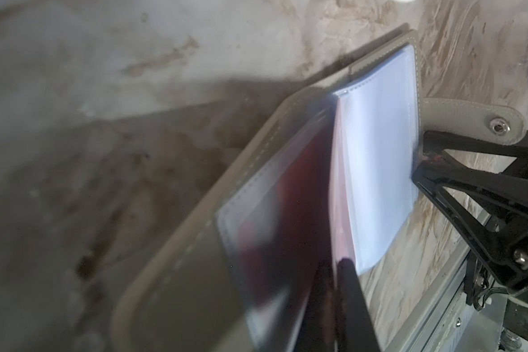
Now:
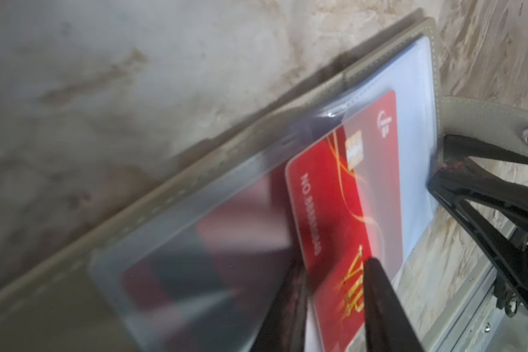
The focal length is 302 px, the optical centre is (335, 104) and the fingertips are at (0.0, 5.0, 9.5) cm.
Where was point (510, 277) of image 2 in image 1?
[482, 254]
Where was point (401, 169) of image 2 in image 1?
[389, 160]
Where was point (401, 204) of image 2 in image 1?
[386, 194]
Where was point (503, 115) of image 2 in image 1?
[473, 110]
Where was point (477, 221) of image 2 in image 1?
[454, 206]
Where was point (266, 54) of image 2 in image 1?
[284, 49]
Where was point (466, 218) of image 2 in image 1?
[444, 204]
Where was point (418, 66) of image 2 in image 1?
[404, 69]
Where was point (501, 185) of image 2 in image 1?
[473, 173]
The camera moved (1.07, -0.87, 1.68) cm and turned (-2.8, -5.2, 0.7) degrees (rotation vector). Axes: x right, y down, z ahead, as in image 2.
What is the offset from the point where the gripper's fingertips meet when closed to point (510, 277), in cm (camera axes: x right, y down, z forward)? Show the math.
Same point in image 1: (482, 254)
Lens distortion: small
Without the rotation = (482, 254) rotated by (2.8, 5.2, -0.7) degrees = (515, 241)
Disparity in y = 241 - 277 = -36 px
Pixels from centre = 241 - 104 = 137 px
Depth = (focal length * move down - pixels from centre * move ahead) / disparity = (302 * (-0.87) - 137 * 1.68) / (-36) = (-262.74 - 230.16) / (-36) = -492.9 / (-36) = 13.7 cm
Right of the camera: about 8.0 cm
Down from the camera: about 7.4 cm
Offset = (right, down, depth) - fingertips = (8.0, 7.4, 13.7) - (0.0, 5.0, 9.5) = (8.0, 2.4, 4.2) cm
Would closing now pinch that exact spot? no
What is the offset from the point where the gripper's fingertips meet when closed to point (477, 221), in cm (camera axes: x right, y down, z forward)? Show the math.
Same point in image 1: (454, 206)
Lens distortion: small
Without the rotation = (454, 206) rotated by (2.8, 5.2, -0.7) degrees = (486, 192)
Disparity in y = 192 - 221 = -29 px
Pixels from centre = 192 - 104 = 88 px
Depth = (focal length * move down - pixels from centre * move ahead) / disparity = (302 * (-0.87) - 88 * 1.68) / (-29) = (-262.74 - 147.84) / (-29) = -410.58 / (-29) = 14.2 cm
Right of the camera: about 6.7 cm
Down from the camera: about 5.2 cm
Offset = (right, down, depth) - fingertips = (6.7, 5.2, 14.2) - (0.0, 5.0, 9.5) = (6.7, 0.2, 4.7) cm
Would closing now pinch that exact spot? no
